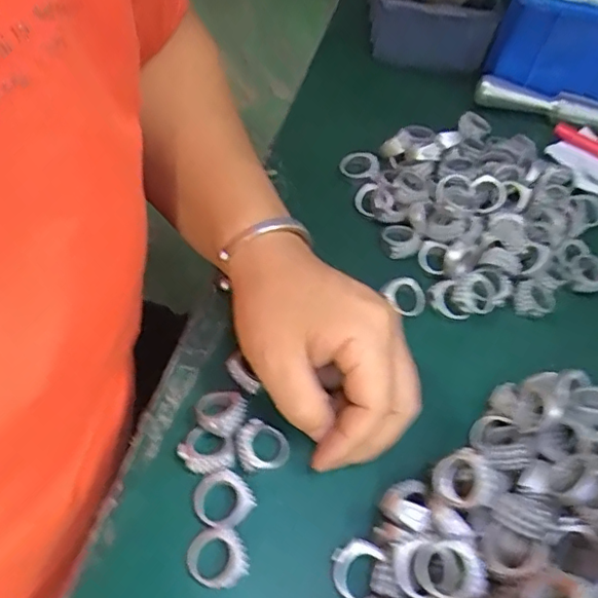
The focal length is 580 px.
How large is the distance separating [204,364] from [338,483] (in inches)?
3.64

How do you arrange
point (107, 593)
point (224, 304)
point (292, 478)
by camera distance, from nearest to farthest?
point (107, 593) < point (292, 478) < point (224, 304)

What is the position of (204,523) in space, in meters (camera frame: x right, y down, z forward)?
(-0.042, 0.100, 0.261)

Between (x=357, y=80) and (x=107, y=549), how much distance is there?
43.0 cm

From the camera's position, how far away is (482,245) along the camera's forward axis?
1.164 ft

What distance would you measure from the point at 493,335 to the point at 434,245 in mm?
66

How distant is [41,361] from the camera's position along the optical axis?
0.744ft

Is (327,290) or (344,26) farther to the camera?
(344,26)

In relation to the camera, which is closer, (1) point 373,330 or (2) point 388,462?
(1) point 373,330

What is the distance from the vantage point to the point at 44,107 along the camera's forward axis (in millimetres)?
208

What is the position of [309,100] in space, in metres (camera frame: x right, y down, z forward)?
(0.011, -0.198, 0.581)

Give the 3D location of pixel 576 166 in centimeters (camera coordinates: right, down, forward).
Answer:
(20.0, -9.5, 42.0)

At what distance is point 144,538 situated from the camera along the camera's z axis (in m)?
0.258

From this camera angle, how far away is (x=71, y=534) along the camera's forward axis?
0.969ft

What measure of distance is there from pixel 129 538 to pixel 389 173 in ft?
0.914

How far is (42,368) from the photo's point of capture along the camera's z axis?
228mm

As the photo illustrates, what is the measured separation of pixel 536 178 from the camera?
38.7cm

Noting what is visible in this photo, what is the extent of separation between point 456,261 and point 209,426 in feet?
0.584

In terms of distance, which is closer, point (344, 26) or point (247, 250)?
point (247, 250)

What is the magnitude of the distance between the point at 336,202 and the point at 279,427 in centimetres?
35.6

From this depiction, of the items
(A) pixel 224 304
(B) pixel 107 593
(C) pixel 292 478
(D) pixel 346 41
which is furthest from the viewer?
(D) pixel 346 41

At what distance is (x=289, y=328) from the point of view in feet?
0.869

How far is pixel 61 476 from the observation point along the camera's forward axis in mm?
265
